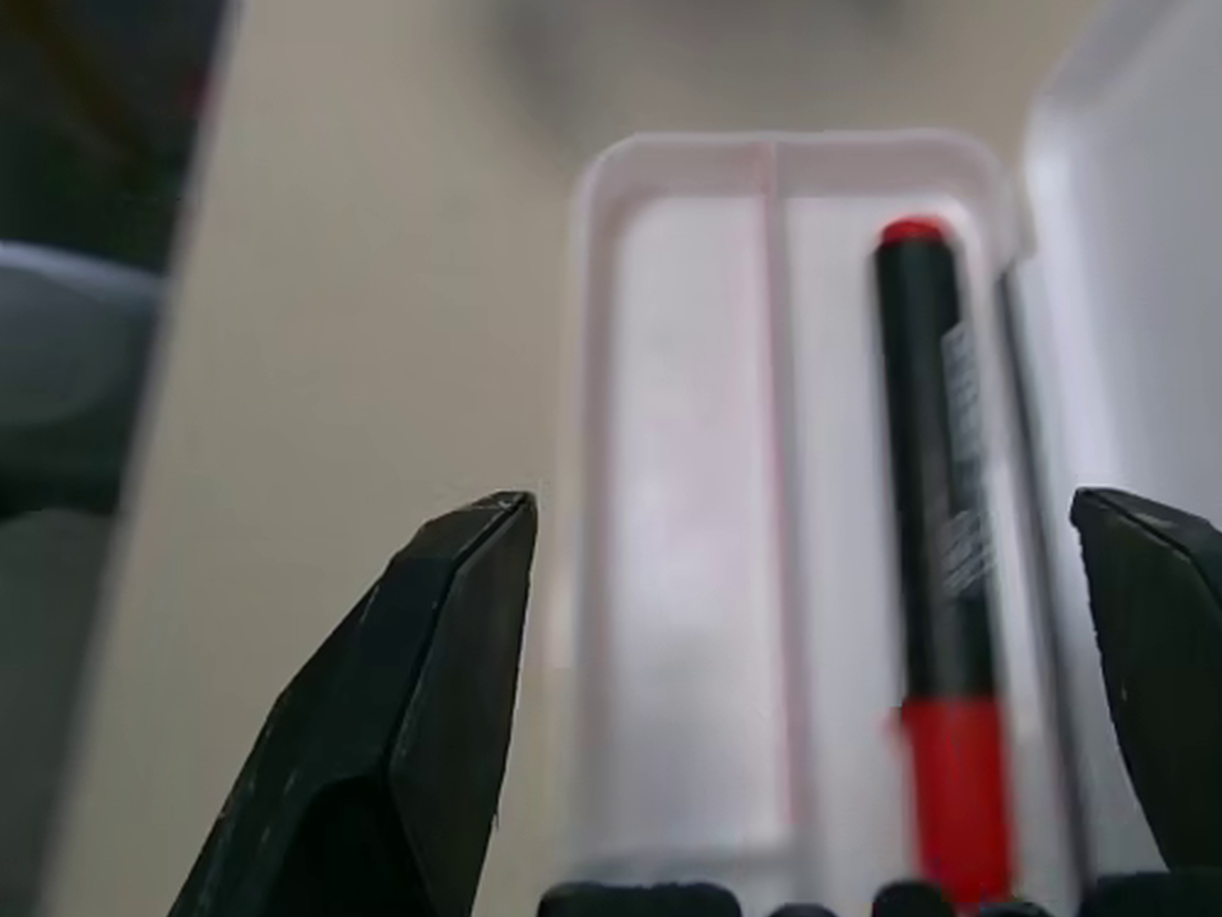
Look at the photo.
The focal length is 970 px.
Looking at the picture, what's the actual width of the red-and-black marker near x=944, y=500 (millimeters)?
14mm

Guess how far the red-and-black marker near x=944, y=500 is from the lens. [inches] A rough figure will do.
6in

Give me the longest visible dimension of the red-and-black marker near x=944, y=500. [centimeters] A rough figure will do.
12cm

